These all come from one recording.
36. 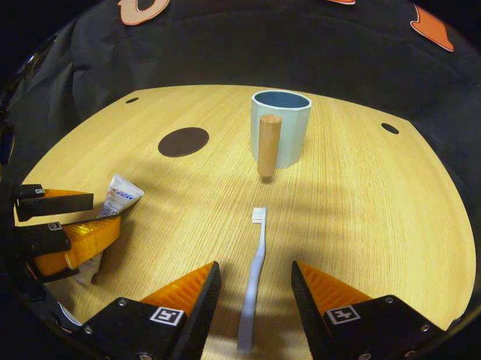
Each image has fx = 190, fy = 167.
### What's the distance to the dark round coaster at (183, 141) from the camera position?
Approximately 294 mm

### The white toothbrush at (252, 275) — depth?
Approximately 145 mm

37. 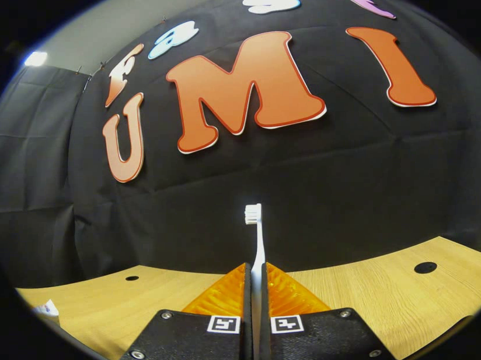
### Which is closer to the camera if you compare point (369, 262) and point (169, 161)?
Point (369, 262)

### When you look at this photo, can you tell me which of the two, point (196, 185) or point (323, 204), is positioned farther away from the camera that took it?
Point (196, 185)

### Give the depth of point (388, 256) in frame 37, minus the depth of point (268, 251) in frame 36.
154 mm

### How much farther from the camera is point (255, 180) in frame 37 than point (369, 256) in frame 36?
273 mm

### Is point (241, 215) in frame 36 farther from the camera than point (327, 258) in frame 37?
Nope

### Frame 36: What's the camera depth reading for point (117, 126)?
Approximately 381 mm

